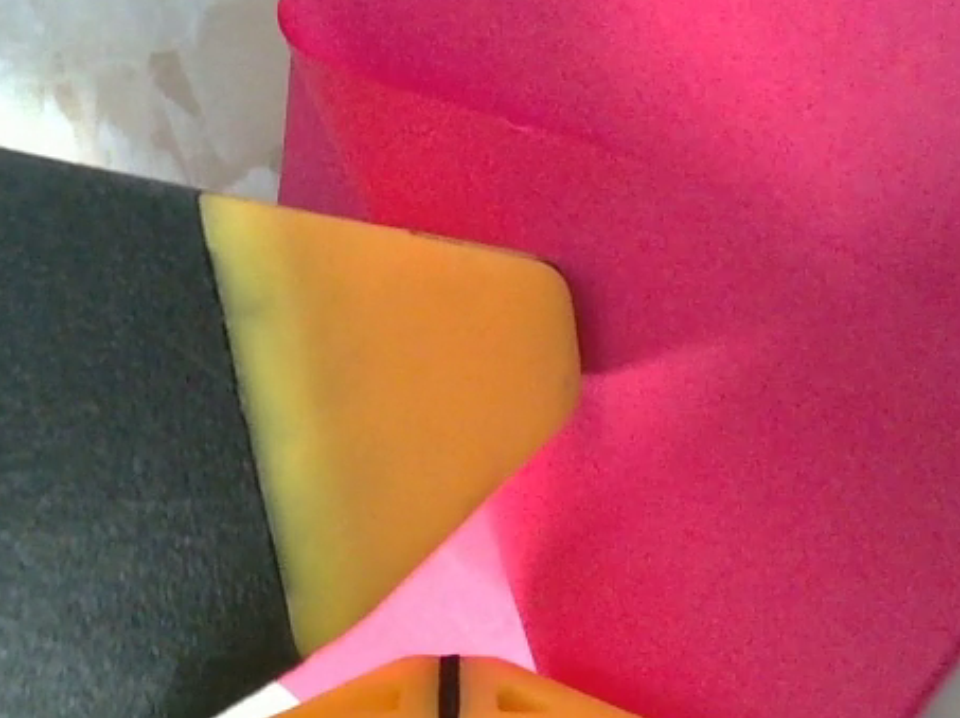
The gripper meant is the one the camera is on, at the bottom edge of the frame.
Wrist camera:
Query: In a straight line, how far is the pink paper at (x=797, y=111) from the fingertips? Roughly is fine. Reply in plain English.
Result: Straight-line range from the fingertips to the pink paper at (x=797, y=111): 0.07m.
